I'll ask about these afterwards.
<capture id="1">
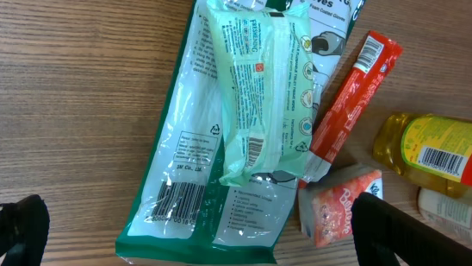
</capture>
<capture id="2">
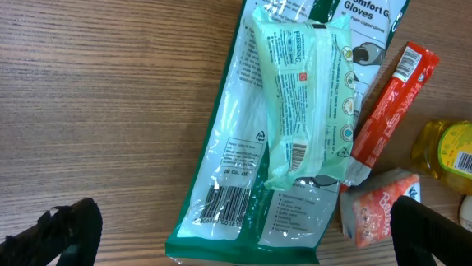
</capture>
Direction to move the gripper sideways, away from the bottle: left.
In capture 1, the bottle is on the right.
